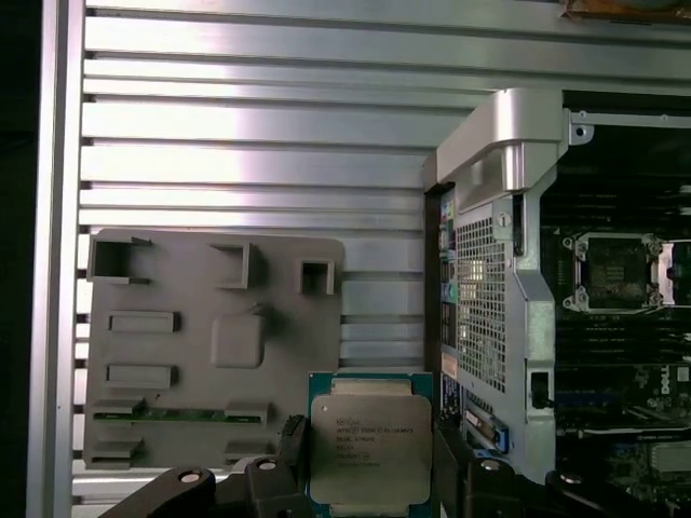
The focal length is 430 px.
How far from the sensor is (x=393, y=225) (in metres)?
0.400

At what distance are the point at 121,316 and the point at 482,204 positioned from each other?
1.001 feet

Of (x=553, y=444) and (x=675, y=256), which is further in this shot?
(x=675, y=256)

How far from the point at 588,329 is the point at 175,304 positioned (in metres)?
0.375

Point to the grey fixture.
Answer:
[206, 345]

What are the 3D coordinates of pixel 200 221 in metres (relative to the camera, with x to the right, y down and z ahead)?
(-0.130, -0.039, 0.388)

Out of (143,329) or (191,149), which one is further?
(191,149)

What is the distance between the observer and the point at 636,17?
0.419 meters

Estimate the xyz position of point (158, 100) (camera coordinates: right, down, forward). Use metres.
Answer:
(-0.170, -0.150, 0.388)

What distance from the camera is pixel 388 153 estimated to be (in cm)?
40.1

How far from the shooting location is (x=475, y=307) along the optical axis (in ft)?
1.006

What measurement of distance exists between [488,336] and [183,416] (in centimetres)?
25.9

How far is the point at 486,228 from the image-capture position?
0.945ft

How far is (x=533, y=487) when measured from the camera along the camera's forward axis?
109mm

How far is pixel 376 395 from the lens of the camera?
0.150m

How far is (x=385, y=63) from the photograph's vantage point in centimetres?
40.4

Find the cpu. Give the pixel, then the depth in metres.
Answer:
(369, 433), 0.149 metres

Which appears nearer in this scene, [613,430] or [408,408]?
[408,408]

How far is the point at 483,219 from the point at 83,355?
354 mm
